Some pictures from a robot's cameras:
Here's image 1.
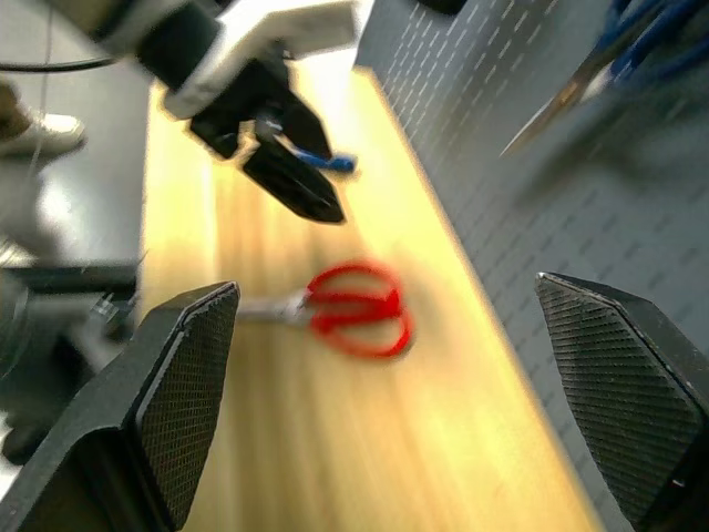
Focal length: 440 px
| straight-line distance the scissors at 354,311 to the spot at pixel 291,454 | 12.1 cm |
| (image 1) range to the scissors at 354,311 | 35.0 cm |
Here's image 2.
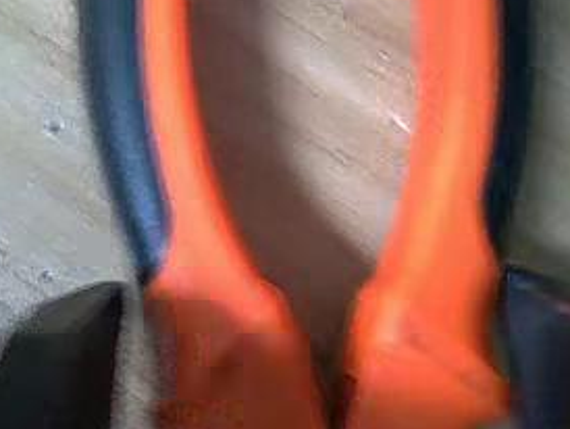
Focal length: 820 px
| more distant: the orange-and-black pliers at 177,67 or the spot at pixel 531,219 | the spot at pixel 531,219 |
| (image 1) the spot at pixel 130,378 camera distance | 6.2 cm |
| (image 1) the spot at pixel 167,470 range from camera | 6.4 cm |
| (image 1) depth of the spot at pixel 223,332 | 9.3 cm |
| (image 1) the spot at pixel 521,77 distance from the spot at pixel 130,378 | 38.4 cm |
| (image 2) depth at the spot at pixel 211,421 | 9.2 cm |
